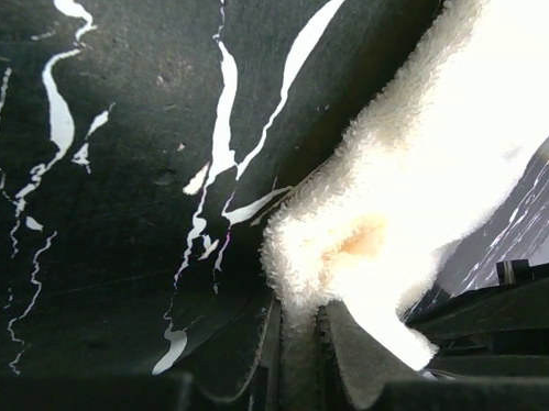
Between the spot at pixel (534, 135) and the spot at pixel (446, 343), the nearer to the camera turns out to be the spot at pixel (534, 135).
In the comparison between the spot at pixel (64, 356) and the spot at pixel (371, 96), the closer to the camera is the spot at pixel (64, 356).
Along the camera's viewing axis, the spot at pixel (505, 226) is 39 cm out.
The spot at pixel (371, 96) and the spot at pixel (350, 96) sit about 1 cm from each other.
